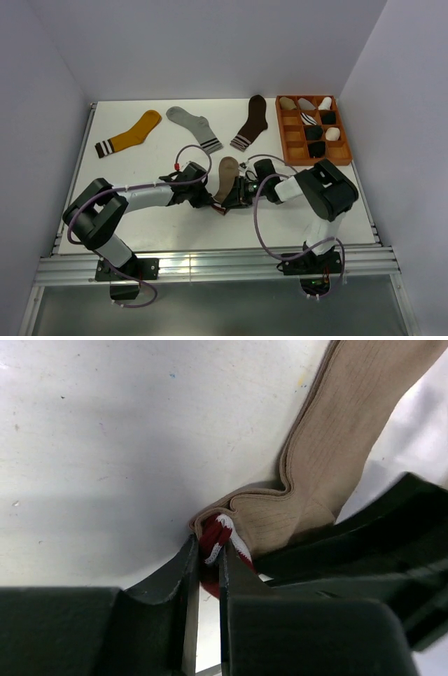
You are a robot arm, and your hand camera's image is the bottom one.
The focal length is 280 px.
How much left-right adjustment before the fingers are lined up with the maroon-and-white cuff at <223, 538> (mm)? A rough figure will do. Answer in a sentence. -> Seen from the wrist camera, the maroon-and-white cuff at <223, 538> is offset from the fingertips by 6 mm to the right.
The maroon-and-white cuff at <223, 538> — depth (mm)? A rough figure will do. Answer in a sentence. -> The image puts the maroon-and-white cuff at <223, 538> at a depth of 137 mm.
